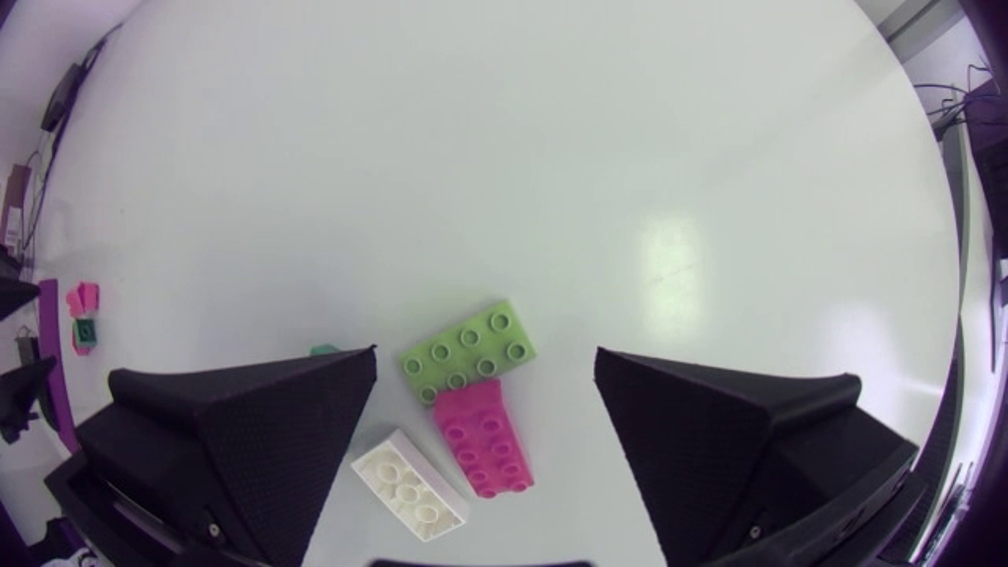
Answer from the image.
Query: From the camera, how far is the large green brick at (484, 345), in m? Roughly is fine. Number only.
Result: 0.17
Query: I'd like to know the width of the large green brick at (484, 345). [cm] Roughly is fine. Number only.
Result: 3
